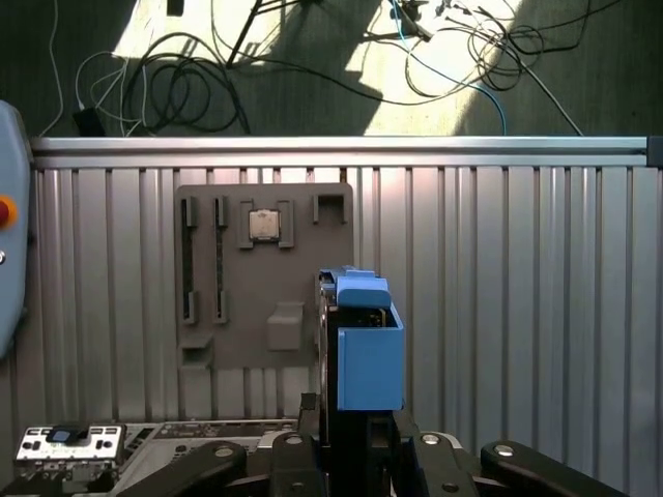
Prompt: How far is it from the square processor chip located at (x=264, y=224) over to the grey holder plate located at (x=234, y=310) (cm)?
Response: 10.8 cm

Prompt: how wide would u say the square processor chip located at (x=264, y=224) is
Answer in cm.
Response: 3.4 cm

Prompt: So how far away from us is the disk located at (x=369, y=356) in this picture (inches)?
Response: 4.6 in

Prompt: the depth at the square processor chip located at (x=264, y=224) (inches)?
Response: 18.5 in

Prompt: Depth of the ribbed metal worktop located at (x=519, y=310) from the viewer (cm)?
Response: 50.5 cm

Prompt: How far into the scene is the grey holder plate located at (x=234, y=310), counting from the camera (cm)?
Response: 48.5 cm

